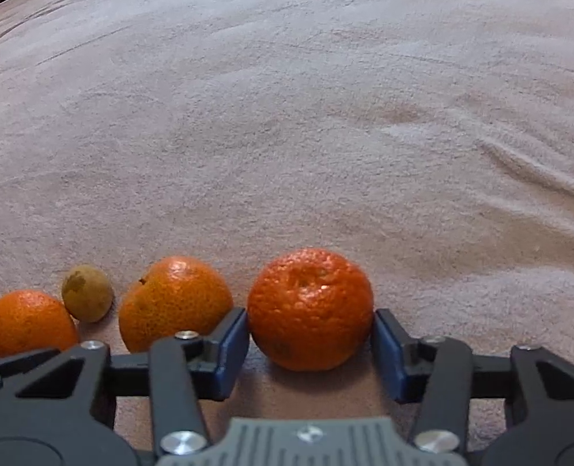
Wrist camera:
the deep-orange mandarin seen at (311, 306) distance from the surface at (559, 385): 76 millimeters
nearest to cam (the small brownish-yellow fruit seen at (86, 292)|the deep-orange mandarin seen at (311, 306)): the deep-orange mandarin
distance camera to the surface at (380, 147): 238 millimeters
